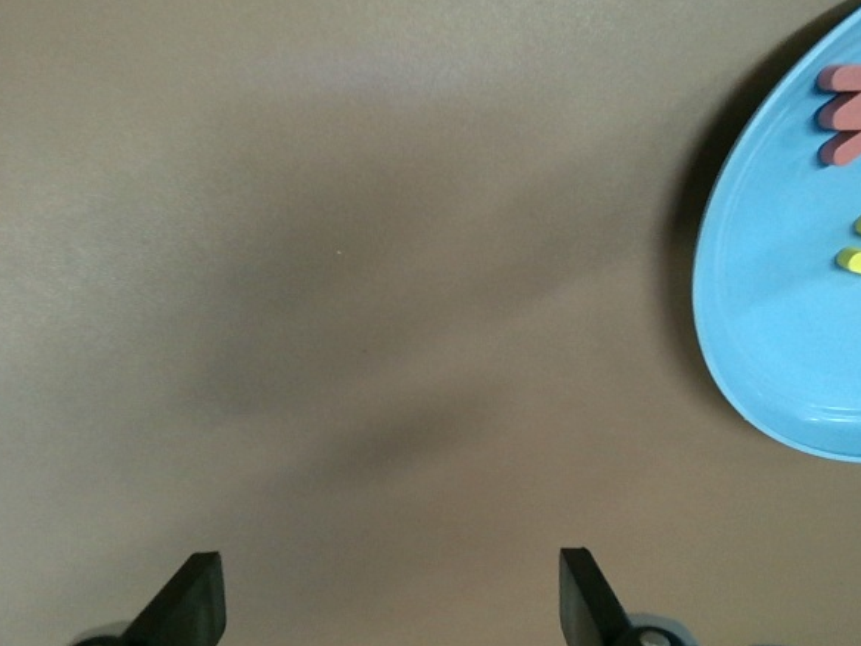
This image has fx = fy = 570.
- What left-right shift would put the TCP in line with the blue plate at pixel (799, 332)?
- right 17.2 centimetres
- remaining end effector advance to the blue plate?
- approx. 8.8 centimetres
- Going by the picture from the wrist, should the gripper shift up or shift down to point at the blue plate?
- up
